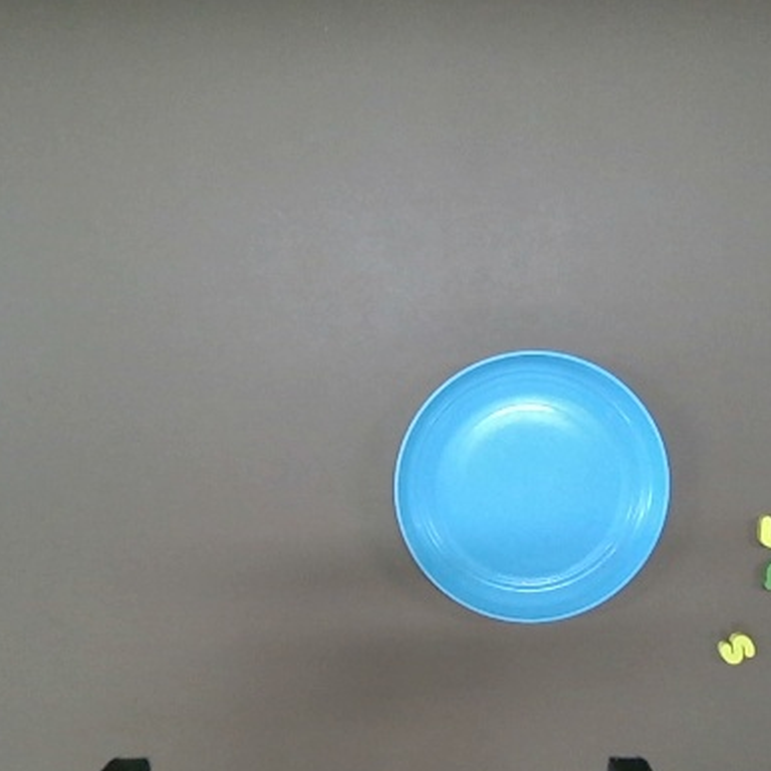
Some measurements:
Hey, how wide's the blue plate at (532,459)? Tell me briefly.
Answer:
My estimate is 196 mm.
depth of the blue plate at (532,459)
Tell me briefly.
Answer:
The camera is 572 mm from the blue plate at (532,459).
